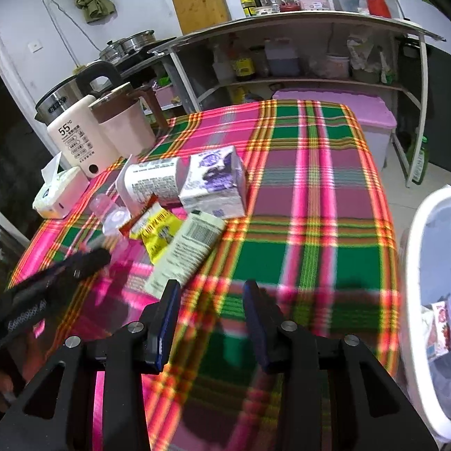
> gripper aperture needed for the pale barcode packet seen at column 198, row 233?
approx. 30 mm
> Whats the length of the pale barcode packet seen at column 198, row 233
approx. 80 mm
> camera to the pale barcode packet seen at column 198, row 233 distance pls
approx. 173 mm
